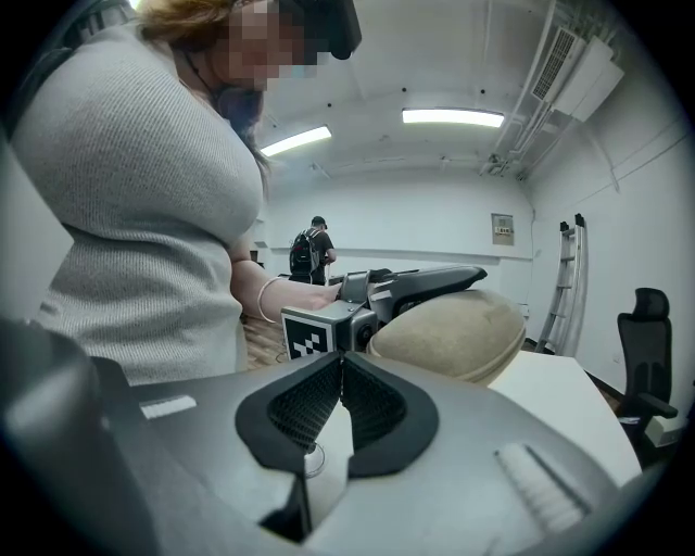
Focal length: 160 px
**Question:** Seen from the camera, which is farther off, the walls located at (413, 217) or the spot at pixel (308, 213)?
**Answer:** spot at pixel (308, 213)

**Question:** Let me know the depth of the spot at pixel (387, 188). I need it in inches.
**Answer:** 105.9

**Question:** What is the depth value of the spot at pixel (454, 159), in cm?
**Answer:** 205.1

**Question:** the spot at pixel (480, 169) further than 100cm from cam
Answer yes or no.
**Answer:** Yes.

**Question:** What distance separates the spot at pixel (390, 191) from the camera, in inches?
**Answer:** 105.1

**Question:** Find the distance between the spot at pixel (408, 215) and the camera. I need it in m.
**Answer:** 2.566

